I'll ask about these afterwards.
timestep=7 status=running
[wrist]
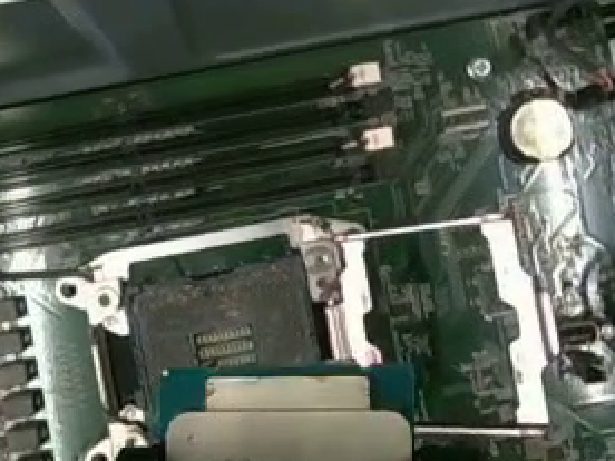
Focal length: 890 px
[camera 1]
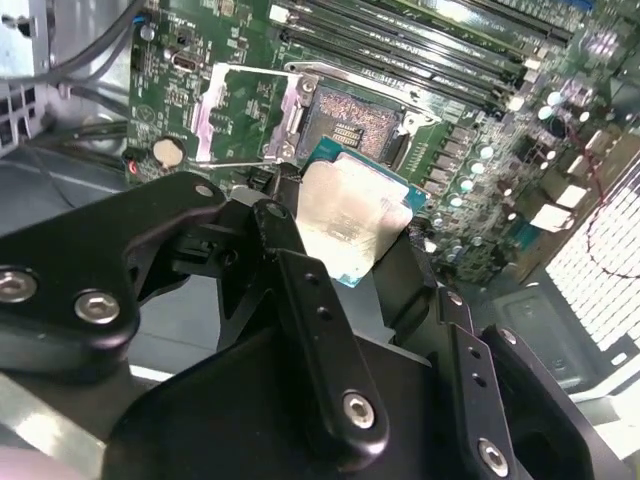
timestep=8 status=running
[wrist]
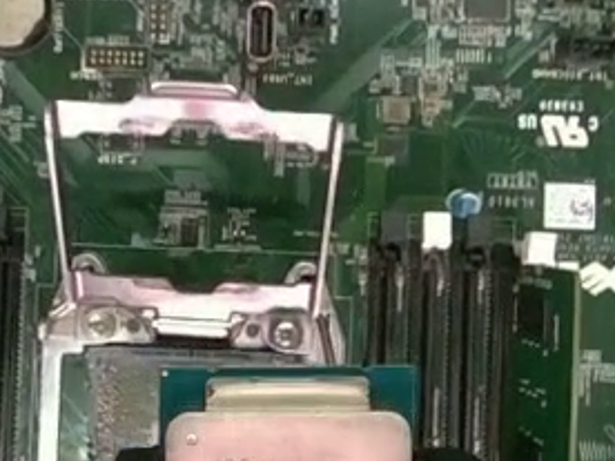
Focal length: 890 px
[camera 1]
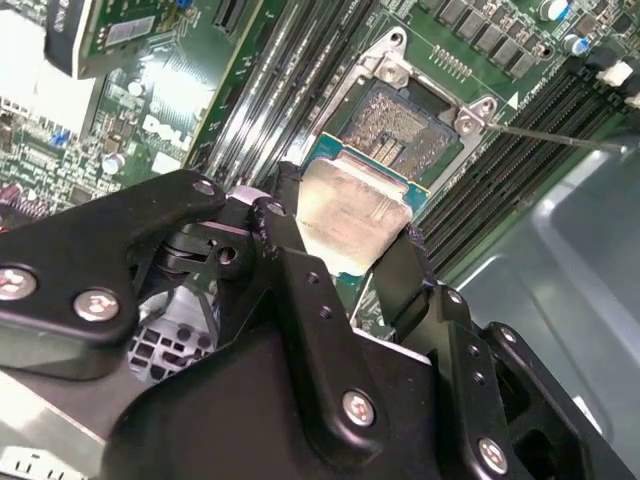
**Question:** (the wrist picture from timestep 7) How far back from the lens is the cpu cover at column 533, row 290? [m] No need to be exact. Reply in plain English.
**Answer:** The z-distance from the camera to the cpu cover at column 533, row 290 is 0.30 metres.

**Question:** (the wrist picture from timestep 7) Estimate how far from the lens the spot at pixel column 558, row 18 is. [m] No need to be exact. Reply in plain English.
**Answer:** From where the picture was taken, the spot at pixel column 558, row 18 is about 0.29 metres away.

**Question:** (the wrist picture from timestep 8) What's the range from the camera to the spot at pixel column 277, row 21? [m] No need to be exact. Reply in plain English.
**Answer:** The range from the camera to the spot at pixel column 277, row 21 is 0.22 metres.

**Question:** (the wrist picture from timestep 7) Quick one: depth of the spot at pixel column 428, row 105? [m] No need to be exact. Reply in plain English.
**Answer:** The spot at pixel column 428, row 105 lies at roughly 0.29 metres from the camera.

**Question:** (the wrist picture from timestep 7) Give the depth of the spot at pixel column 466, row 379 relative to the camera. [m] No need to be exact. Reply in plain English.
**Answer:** From where the picture was taken, the spot at pixel column 466, row 379 is about 0.30 metres away.

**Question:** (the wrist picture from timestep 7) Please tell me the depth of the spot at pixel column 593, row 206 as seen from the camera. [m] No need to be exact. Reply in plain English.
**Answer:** The distance from the camera to the spot at pixel column 593, row 206 is 0.30 metres.

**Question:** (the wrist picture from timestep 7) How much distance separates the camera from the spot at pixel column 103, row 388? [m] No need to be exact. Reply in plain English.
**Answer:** The spot at pixel column 103, row 388 has a depth from the camera of 0.28 metres.

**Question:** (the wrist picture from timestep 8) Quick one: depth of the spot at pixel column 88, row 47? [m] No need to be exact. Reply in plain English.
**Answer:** The spot at pixel column 88, row 47 appears at a camera distance of 0.22 metres.

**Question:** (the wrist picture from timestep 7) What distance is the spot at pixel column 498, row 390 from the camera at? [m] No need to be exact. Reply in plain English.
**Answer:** The spot at pixel column 498, row 390 lies at roughly 0.30 metres from the camera.

